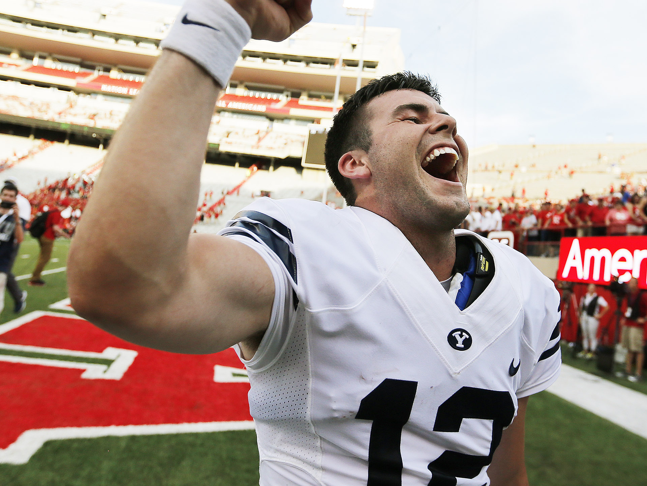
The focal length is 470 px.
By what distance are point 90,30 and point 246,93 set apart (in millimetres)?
12811

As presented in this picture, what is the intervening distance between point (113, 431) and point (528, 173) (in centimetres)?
3359

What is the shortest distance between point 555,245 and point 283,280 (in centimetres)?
1244

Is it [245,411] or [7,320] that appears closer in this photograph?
[245,411]

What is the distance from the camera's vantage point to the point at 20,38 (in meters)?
34.7

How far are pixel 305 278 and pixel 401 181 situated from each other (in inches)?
20.1

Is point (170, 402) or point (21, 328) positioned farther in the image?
point (21, 328)

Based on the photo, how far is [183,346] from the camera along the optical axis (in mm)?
777

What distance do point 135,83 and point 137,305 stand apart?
38.7 metres

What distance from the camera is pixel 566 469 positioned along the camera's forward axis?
387cm

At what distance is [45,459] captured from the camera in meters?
3.13

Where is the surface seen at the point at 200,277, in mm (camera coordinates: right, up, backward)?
(-193, -53, -746)

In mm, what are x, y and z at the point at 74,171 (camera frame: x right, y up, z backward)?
(-15023, 4304, -28742)

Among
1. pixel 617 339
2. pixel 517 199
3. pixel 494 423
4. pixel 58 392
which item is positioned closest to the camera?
pixel 494 423

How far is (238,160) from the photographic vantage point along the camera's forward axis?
114ft

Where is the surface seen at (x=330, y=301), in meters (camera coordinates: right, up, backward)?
(0.02, -0.12, -0.96)

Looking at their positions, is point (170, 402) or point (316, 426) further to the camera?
point (170, 402)

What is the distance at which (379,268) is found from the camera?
3.46ft

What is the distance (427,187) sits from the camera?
50.3 inches

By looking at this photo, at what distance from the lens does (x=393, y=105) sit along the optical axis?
1.48 metres

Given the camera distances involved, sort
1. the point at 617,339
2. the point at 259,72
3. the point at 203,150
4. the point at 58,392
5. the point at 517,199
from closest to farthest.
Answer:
the point at 203,150 < the point at 58,392 < the point at 617,339 < the point at 517,199 < the point at 259,72

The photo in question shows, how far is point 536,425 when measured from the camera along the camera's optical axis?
4795mm

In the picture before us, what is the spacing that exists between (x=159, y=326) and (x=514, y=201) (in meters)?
23.4
